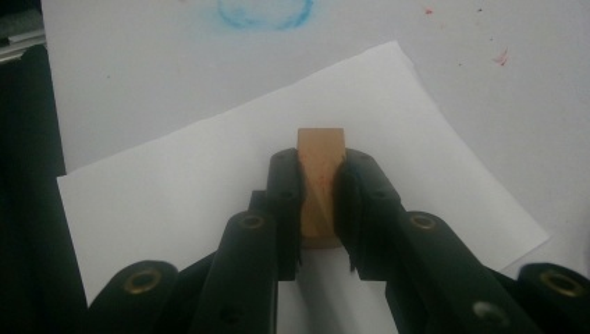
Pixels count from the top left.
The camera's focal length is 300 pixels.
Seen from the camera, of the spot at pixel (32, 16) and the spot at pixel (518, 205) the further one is the spot at pixel (32, 16).
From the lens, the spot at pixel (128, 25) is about 5.8 in away.
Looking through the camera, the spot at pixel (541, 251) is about 4.2 in away.
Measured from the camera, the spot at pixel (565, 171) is 4.7 in away.
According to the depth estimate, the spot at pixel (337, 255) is 3.5 in from the camera.
